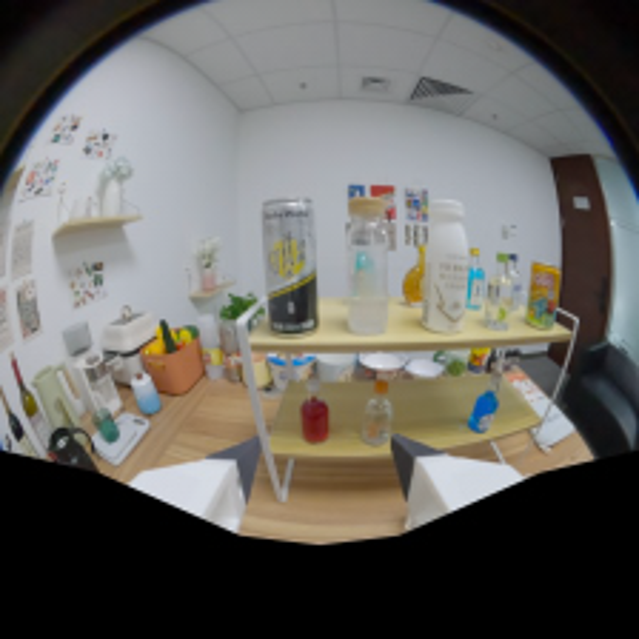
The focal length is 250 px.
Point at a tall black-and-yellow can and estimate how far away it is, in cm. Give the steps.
Position in the image: (289, 266)
Opposite edges: (267, 267), (315, 265)
Apparent span = √((315 - 267)² + (267 - 265)²) = 48 px
Real span ≈ 4.9 cm
Distance = focal length · real span / apparent span = 250 · 4.9 / 48 = 25.5 cm
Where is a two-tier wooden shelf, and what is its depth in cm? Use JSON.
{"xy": [429, 340], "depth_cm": 24.4}
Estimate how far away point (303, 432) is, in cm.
32.9
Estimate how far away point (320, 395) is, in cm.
44.9
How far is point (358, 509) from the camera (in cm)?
34.6
